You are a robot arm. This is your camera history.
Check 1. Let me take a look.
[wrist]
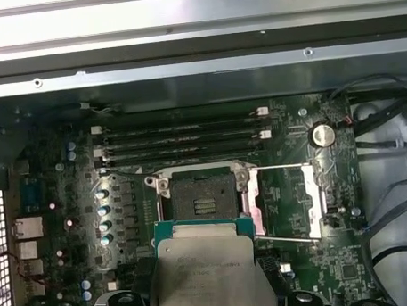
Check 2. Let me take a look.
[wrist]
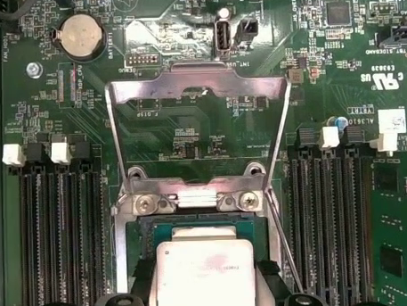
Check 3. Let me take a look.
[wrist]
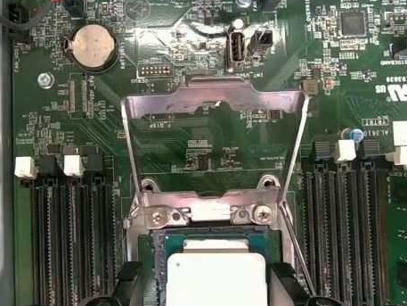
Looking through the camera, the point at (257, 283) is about 15.1 cm away.
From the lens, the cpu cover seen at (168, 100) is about 16.1 cm away.
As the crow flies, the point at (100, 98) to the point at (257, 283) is 10.7 cm.
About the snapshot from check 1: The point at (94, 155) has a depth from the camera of 30.3 cm.
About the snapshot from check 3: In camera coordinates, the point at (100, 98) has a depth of 16.2 cm.
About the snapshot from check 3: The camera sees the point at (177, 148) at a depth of 16.4 cm.
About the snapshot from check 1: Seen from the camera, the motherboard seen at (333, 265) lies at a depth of 32.5 cm.
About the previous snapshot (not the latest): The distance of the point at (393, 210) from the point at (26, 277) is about 16.3 cm.
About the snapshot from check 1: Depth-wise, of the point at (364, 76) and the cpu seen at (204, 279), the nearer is the cpu seen at (204, 279).
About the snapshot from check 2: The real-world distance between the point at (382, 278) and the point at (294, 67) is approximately 10.1 cm.
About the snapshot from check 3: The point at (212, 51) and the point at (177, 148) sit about 4.8 cm from each other.
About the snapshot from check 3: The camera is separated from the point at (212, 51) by 16.5 cm.
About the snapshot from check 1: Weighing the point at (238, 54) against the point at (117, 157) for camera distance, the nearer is the point at (238, 54).
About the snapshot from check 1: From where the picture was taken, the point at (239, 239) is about 15.9 cm away.
